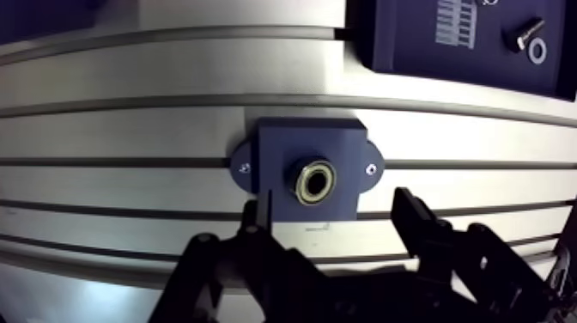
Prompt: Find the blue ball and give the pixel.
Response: Not found.

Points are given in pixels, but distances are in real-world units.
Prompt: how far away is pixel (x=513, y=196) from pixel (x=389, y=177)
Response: About 6.1 in.

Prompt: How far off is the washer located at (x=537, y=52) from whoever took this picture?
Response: About 8.2 in.

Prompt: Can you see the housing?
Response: Yes.

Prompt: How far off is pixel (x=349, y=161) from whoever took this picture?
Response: About 9.1 in.

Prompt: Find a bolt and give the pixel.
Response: (x=521, y=36)

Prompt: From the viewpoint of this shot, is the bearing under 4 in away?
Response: No.

